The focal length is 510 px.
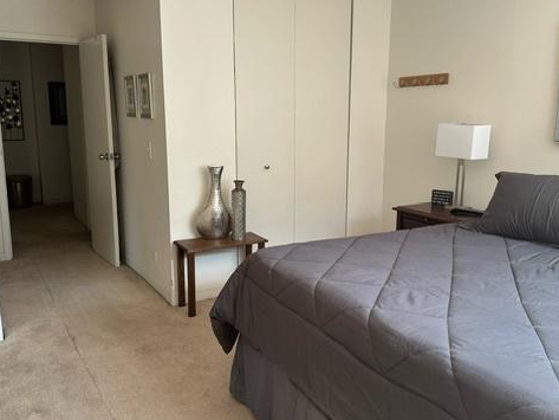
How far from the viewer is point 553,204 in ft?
8.24

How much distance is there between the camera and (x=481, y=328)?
1.53m

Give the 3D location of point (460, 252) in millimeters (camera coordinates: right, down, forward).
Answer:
(872, 205, 2403)

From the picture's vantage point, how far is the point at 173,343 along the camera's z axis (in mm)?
3173

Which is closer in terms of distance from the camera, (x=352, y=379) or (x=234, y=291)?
(x=352, y=379)

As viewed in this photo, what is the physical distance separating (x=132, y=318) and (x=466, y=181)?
261 cm

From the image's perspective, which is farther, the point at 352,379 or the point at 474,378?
the point at 352,379

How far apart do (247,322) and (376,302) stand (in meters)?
0.75

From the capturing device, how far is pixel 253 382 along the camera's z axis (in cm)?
238

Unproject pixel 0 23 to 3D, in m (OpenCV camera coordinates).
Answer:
(-2.44, -1.64, 4.55)

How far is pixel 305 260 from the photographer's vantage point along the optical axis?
2.24m

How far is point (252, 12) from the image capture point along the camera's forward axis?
3.74m

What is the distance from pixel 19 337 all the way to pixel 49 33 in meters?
2.84

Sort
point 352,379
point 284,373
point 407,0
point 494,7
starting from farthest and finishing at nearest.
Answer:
point 407,0, point 494,7, point 284,373, point 352,379

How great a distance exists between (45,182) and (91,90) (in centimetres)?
361

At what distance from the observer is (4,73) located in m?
7.23

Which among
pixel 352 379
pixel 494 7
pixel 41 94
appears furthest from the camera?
pixel 41 94

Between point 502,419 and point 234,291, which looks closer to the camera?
point 502,419

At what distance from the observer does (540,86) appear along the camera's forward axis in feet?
10.4

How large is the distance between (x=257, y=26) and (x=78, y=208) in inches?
159

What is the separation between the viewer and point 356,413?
5.31 ft

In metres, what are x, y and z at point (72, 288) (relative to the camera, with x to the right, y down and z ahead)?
(-1.65, 0.62, 4.16)

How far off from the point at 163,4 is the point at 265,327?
7.60ft
